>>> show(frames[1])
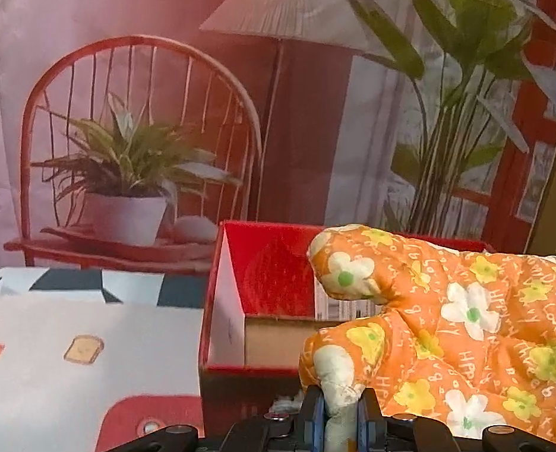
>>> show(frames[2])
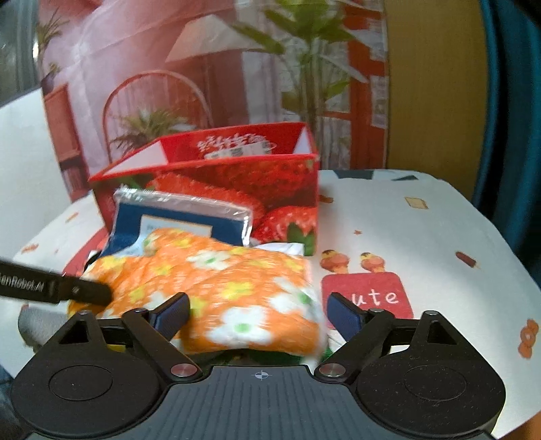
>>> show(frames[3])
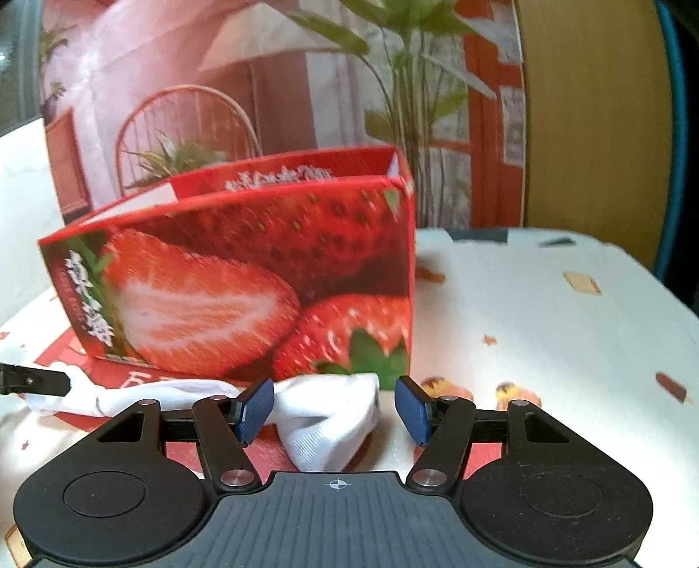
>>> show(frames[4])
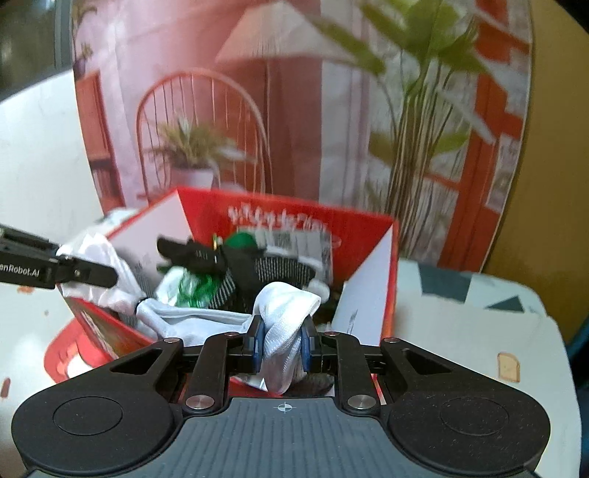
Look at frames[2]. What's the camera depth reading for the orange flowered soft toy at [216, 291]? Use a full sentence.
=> The depth of the orange flowered soft toy at [216, 291] is 0.151 m.
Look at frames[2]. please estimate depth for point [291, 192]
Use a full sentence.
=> Point [291, 192] is at a depth of 0.261 m.
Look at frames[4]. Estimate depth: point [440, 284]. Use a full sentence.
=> As far as I can tell, point [440, 284] is 0.380 m from the camera.
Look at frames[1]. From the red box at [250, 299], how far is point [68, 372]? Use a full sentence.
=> Going straight from the red box at [250, 299] to point [68, 372] covers 0.215 m.
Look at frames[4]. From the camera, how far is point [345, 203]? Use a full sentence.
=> The distance between the lens and point [345, 203] is 0.553 m.
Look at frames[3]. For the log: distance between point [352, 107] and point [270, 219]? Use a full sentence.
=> The distance from point [352, 107] to point [270, 219] is 0.468 m.
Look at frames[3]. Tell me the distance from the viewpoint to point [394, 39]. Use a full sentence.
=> Looking through the camera, point [394, 39] is about 0.411 m away.
